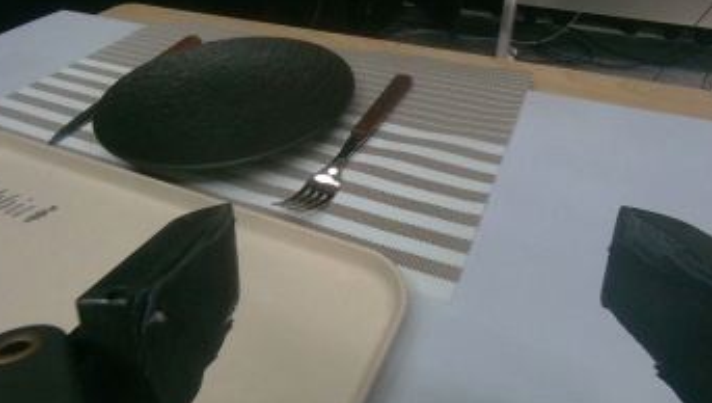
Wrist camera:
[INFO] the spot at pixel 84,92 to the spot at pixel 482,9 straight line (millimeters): 1974
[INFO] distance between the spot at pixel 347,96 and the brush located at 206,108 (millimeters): Brush not visible
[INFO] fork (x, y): 347,150
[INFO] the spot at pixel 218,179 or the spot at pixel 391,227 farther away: spot at pixel 218,179
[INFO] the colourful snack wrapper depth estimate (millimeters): Not in this picture
